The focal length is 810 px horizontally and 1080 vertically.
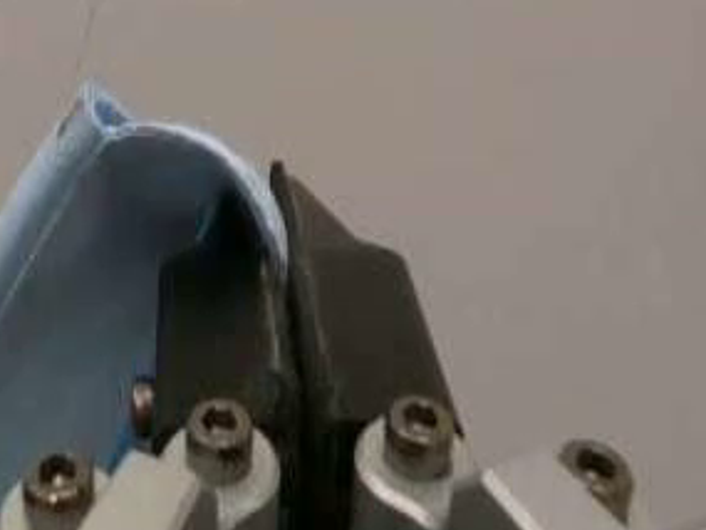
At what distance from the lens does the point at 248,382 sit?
0.100m

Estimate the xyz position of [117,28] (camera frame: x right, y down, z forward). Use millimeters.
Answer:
(-168, -127, 554)

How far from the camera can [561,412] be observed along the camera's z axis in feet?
1.748

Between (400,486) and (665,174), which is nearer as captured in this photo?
(400,486)

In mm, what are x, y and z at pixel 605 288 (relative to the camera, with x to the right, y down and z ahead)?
(146, 10, 517)

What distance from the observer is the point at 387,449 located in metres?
0.094

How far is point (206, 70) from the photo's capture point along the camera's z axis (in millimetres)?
546

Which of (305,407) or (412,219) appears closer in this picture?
(305,407)

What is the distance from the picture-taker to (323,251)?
0.120 m

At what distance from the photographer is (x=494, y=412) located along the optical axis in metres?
0.541

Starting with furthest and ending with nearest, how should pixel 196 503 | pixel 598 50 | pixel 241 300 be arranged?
1. pixel 598 50
2. pixel 241 300
3. pixel 196 503

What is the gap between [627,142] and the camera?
50.1 centimetres

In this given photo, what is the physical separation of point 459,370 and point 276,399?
1.476 feet

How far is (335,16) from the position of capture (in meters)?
0.522

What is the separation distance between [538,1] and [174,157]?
1.345 feet

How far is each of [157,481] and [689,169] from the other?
469mm

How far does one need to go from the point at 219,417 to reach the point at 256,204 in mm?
35

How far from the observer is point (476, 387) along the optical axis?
54.2 cm

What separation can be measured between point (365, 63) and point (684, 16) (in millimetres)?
177

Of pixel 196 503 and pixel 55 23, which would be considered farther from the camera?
pixel 55 23

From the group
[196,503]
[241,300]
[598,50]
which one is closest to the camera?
[196,503]

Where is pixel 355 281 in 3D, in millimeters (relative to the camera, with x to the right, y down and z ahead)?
(0, 2, 116)
